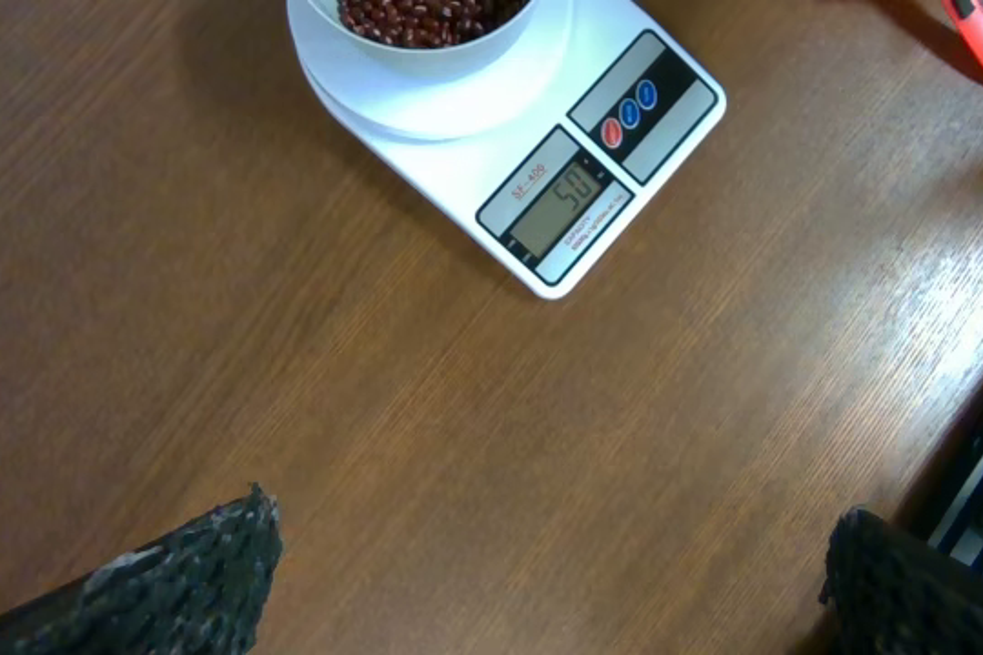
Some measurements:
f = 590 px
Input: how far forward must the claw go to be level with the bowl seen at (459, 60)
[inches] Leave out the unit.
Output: 8.6
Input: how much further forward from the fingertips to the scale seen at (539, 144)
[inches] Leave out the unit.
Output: 9.8
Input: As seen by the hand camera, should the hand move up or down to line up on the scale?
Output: up
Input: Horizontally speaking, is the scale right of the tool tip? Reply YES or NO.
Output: NO
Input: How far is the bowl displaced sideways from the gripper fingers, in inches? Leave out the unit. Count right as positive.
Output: -1.8
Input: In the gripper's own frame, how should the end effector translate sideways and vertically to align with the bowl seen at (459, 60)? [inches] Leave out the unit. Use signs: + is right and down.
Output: -1.8, -2.5
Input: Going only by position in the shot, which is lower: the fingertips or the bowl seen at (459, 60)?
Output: the fingertips
